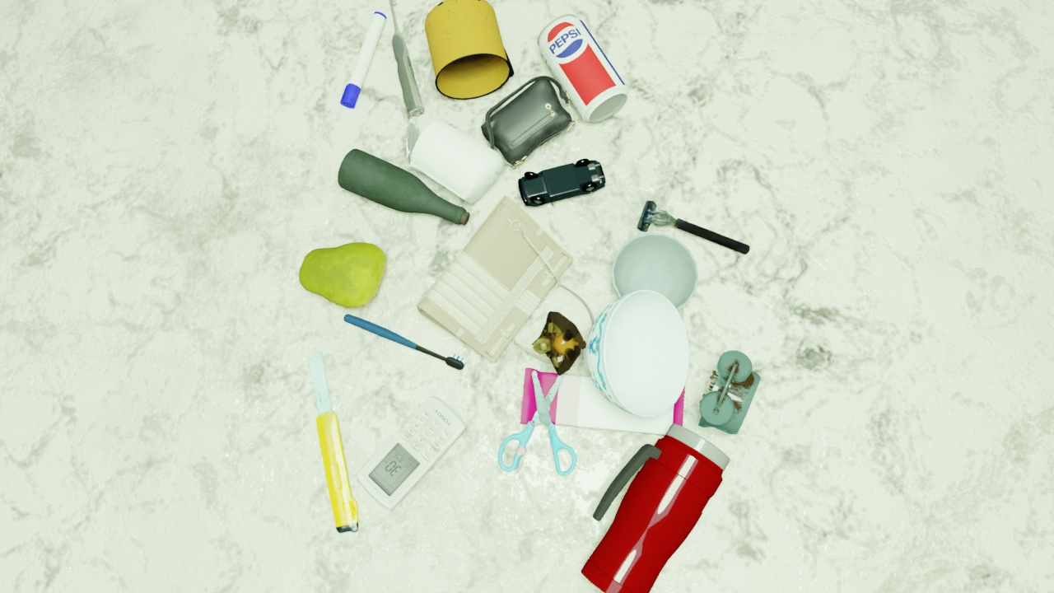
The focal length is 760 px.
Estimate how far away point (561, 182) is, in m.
0.96
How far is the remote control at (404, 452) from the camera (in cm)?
90.9
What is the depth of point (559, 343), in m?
0.85
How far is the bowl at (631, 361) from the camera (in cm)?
88.2
